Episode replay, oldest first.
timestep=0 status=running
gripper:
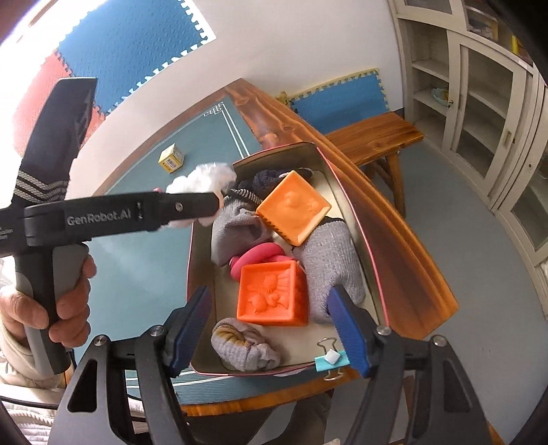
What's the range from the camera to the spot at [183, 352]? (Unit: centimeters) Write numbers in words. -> Seven centimetres.
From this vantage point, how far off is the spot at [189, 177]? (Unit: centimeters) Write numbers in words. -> Seventeen centimetres.
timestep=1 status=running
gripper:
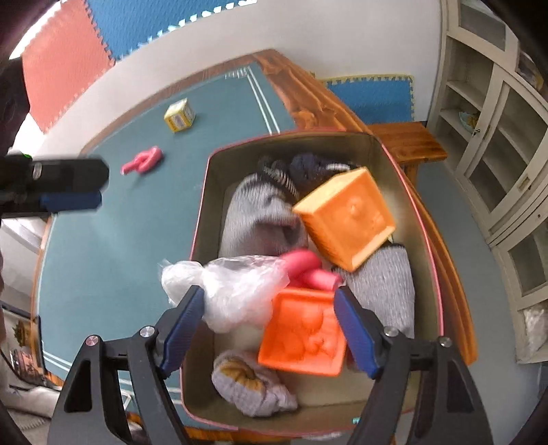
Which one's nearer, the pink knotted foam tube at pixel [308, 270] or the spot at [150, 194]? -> The pink knotted foam tube at pixel [308, 270].
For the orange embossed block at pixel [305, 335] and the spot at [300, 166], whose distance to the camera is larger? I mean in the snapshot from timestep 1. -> The spot at [300, 166].
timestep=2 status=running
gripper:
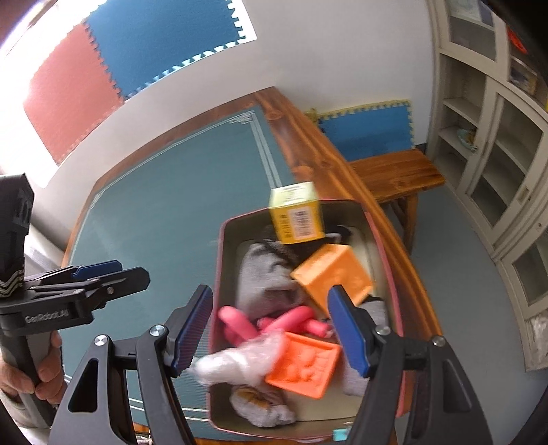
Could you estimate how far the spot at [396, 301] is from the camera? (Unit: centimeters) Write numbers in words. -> Sixteen centimetres.
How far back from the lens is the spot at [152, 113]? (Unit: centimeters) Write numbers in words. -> Sixty-eight centimetres.
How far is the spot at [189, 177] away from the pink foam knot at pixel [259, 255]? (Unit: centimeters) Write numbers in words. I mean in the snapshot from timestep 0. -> Ten centimetres.
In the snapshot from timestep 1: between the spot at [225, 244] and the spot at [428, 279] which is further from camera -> The spot at [225, 244].
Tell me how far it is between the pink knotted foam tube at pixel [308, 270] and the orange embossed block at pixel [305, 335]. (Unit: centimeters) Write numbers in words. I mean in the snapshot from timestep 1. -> Five centimetres.
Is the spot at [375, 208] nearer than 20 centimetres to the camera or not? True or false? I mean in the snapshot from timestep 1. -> True.
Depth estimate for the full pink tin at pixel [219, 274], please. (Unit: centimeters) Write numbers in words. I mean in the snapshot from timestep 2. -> Twenty-two centimetres.
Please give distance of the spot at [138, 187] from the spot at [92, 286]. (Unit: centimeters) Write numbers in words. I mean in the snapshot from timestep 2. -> Fifty-four centimetres.
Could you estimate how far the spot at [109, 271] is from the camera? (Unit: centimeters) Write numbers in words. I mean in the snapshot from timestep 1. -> Twenty-five centimetres.
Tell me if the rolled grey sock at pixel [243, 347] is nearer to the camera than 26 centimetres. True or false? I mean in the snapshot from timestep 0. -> True.
